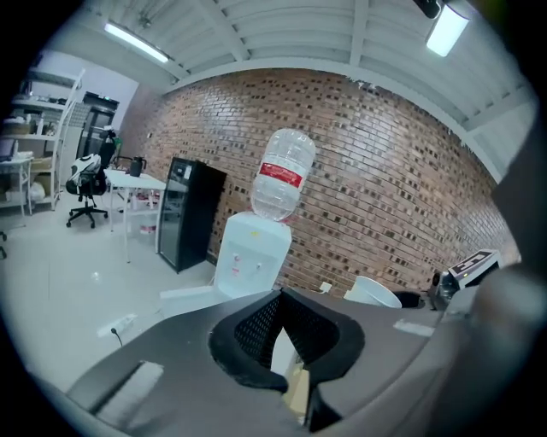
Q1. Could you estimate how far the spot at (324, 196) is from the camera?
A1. About 971 millimetres.

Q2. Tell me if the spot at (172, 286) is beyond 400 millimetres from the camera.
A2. Yes.

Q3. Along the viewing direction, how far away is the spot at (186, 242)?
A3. About 1010 millimetres.

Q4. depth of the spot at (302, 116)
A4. About 943 millimetres.

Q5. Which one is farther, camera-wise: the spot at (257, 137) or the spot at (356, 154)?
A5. The spot at (257, 137).

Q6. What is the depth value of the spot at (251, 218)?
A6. About 577 millimetres.

